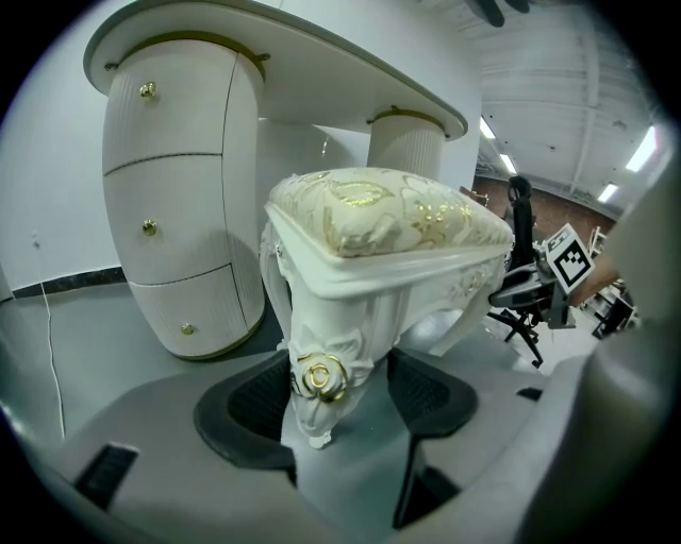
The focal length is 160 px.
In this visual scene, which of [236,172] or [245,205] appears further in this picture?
[245,205]

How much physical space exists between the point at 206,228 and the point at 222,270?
0.097m

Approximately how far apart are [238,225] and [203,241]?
0.089 metres

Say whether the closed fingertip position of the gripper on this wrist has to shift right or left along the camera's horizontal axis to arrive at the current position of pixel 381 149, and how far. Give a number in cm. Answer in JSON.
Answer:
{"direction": "right", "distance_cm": 13.8}

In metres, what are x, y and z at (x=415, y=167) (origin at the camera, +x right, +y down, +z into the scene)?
(0.252, -0.354, 0.449)

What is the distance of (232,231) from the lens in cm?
30.9

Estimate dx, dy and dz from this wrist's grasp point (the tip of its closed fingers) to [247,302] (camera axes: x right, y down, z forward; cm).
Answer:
(-25.6, 2.5, 28.3)

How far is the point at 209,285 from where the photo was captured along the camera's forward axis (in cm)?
29.1

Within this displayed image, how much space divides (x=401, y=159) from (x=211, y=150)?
526mm

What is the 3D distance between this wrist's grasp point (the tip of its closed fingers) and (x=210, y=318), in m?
0.377

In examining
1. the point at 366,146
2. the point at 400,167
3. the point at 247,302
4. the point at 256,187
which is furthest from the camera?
the point at 366,146

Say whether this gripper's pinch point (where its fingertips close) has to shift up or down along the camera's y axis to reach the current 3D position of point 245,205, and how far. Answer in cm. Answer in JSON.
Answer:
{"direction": "up", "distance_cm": 21.3}

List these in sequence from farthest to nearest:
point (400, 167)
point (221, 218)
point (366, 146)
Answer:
point (366, 146) → point (400, 167) → point (221, 218)

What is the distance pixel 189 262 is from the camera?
248mm

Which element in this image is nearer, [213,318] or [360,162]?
[213,318]

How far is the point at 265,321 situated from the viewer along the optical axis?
492mm

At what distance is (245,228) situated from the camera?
0.342 metres

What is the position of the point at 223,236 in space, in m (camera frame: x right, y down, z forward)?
(-0.245, -0.078, 0.293)

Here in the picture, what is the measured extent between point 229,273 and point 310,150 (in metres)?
0.710

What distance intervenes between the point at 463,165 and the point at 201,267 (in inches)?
78.15

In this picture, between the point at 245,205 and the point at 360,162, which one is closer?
the point at 245,205

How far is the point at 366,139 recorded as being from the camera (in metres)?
0.744

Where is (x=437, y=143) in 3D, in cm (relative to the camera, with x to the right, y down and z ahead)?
(34.3, -45.3, 41.8)

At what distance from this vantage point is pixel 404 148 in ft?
1.399

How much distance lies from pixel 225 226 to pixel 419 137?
0.621m

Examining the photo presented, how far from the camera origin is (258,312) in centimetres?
44.5

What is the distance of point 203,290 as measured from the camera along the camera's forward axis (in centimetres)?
28.5
